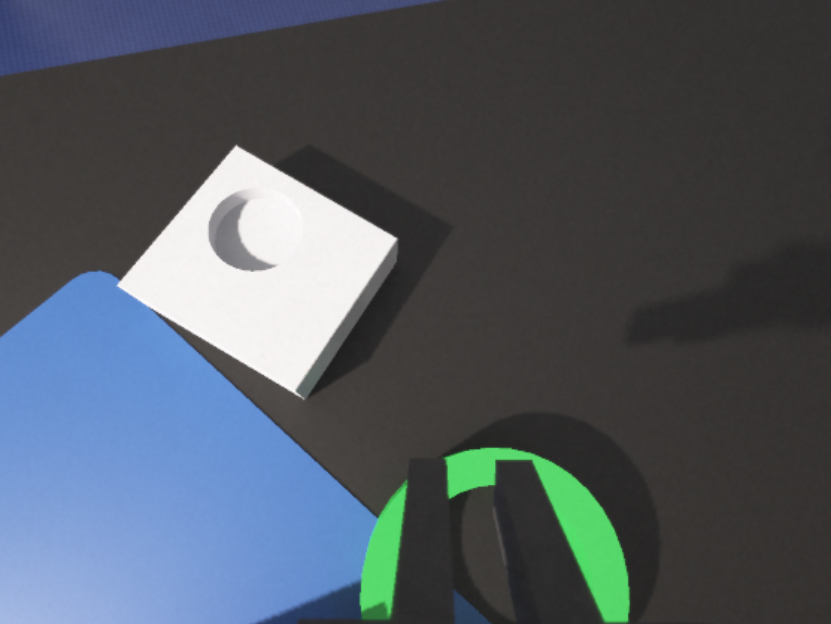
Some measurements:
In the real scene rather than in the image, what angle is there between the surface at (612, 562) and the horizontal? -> 0 degrees
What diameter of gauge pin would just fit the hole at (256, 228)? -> 4.0cm
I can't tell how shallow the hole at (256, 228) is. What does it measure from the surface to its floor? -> 0.9cm
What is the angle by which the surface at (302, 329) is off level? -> 0 degrees
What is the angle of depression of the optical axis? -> 72 degrees
